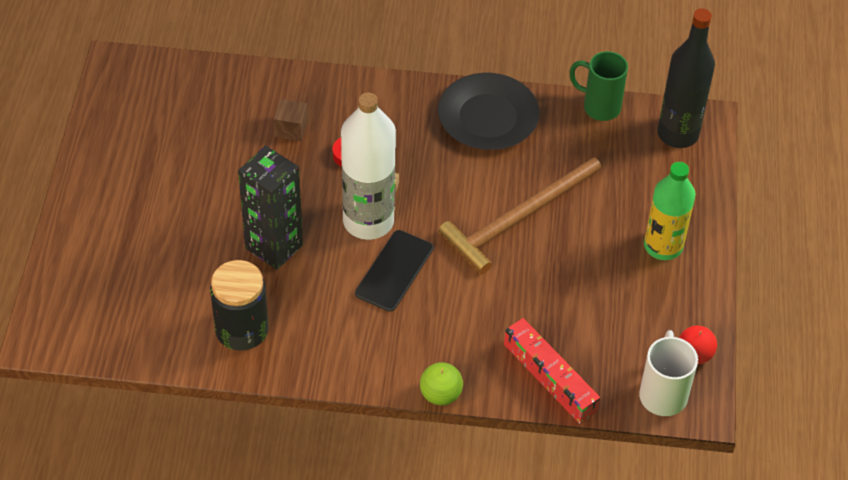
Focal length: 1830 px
how far between the bottle located at (368, 170) and the mug located at (668, 375)
Report lengths in meters. Just the number.
0.59
What's the depth of pixel (480, 134) in this frame in meters? Just the number.
3.27
What is the depth value of the bottle located at (368, 170) in meters? Just the number.
2.98
From where this photo was taken, how far away is the mug located at (668, 375) in meters? Just the number.
2.97
I'd like the distance from the camera to the hammer located at (512, 217). Report lengths in meters. Just the number.
3.13
Tell me the distance from the viewpoint to pixel (541, 183). Report lengths in meters. Just the number.
3.21
How far does the camera sit from pixel (391, 204) in meters? Just the number.
3.09
What's the depth of pixel (488, 123) in this frame in meters? Just the number.
3.28
